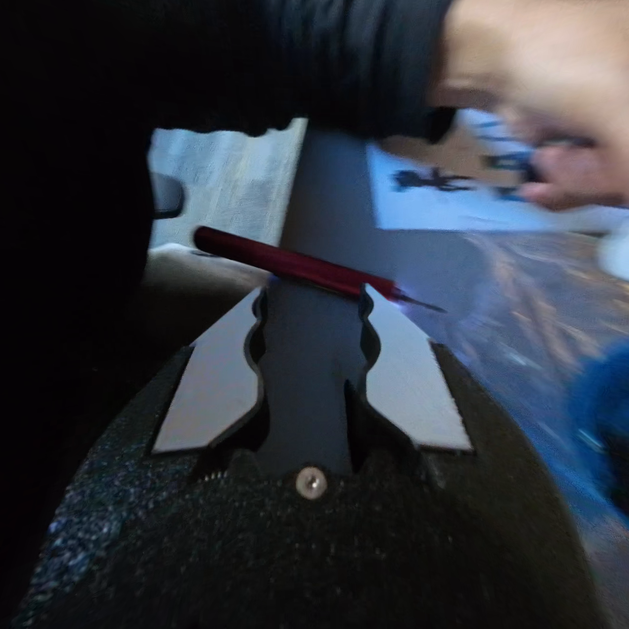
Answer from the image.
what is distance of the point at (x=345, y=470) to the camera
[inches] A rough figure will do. Maybe 7 in.
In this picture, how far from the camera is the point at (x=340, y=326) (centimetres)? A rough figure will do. It's 20 cm away.
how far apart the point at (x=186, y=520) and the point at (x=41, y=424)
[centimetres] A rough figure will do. Just about 20 cm.
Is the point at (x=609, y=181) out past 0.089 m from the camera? Yes.
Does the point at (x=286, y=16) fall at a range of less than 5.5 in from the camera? No.
